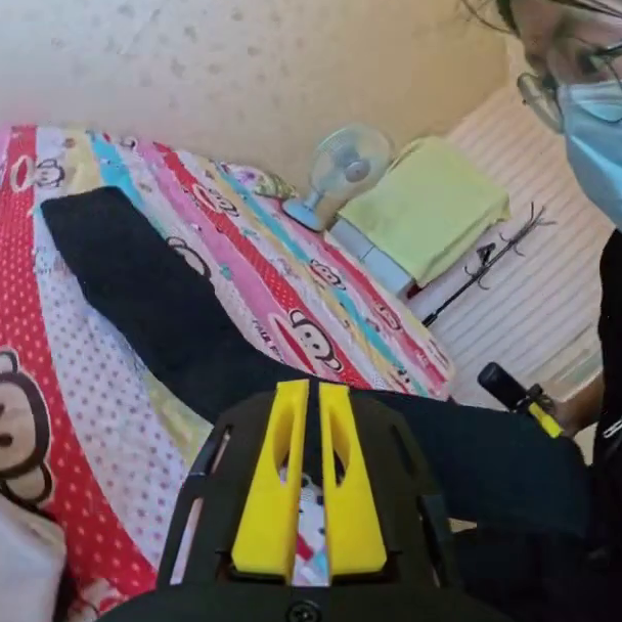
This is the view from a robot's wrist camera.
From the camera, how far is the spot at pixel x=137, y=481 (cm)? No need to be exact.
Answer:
28
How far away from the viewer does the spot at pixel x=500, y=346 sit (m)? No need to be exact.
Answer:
2.55
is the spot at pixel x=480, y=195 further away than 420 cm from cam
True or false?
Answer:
false
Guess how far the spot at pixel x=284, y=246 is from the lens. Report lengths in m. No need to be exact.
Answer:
1.25
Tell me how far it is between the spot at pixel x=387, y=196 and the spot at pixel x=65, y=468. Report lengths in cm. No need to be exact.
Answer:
282
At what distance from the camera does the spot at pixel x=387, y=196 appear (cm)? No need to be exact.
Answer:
258
